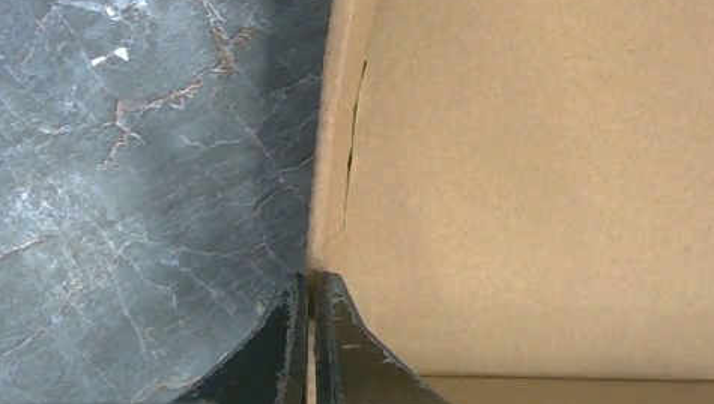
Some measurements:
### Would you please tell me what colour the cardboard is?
Light brown

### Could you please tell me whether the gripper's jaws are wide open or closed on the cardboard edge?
Closed on the edge

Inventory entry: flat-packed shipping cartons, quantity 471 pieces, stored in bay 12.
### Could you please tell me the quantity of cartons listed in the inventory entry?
471 pieces

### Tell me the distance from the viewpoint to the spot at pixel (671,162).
Around 20 centimetres

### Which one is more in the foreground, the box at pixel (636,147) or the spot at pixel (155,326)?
The spot at pixel (155,326)

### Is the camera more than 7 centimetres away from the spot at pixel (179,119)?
Yes

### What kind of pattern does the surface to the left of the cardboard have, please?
Marble-like veins

